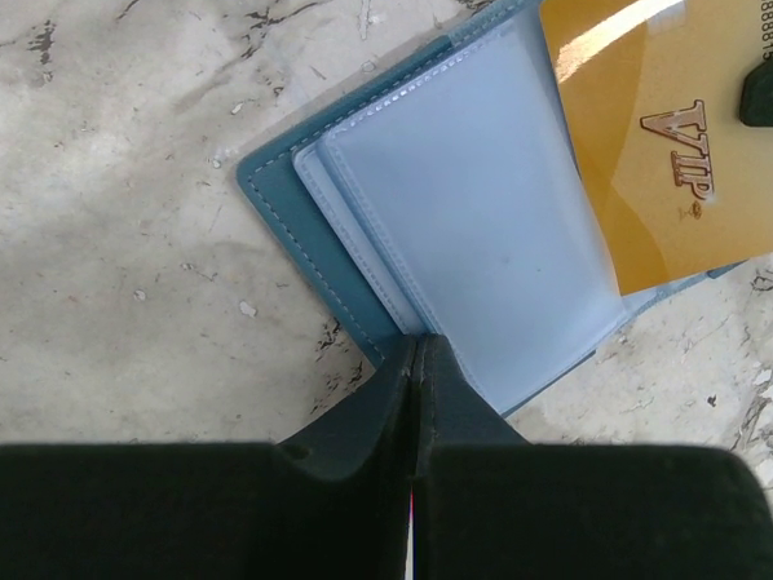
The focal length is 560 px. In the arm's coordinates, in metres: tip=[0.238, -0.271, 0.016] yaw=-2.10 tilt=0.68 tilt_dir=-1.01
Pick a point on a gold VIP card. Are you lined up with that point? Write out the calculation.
Gold VIP card: pixel (661, 31)
Spot straight below the gripper: (412, 338)
Offset right in the image ≈ 0.055 m
Offset up in the image ≈ 0.078 m
Image right, in the arm's axes = (cos(yaw), sin(yaw)) = (cos(-2.10), sin(-2.10)) = (-0.505, -0.863)
Image up, in the arm's axes = (-sin(yaw), cos(yaw)) = (0.863, -0.505)
Move = offset right × image right + offset up × image up = 0.055 × (-0.505, -0.863) + 0.078 × (0.863, -0.505) = (0.040, -0.087) m
Target = tip + move = (0.238, -0.271) + (0.040, -0.087) = (0.278, -0.358) m
Distance to move = √(0.040² + (-0.087)²) = 0.096 m
Lined up (within 0.02 m)? 0.096 ≥ 0.02, so no
